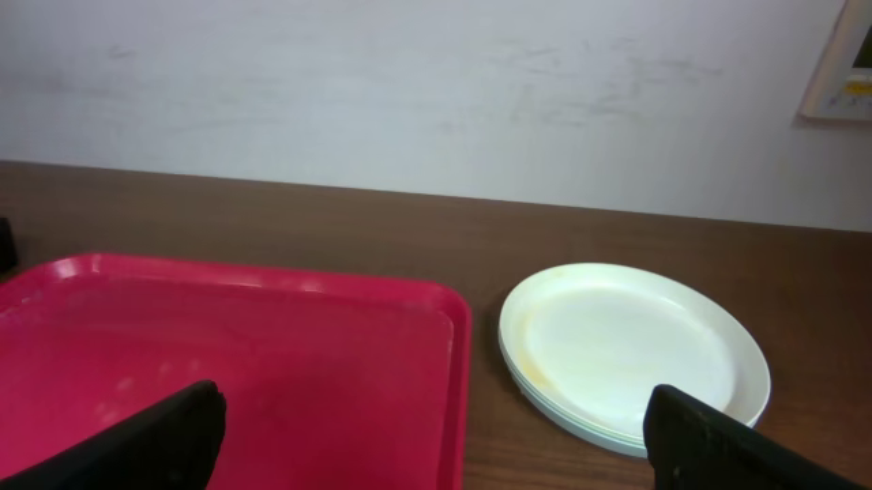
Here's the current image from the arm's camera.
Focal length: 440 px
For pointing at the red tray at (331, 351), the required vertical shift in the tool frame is down.
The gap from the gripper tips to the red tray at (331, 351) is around 27.0 centimeters.
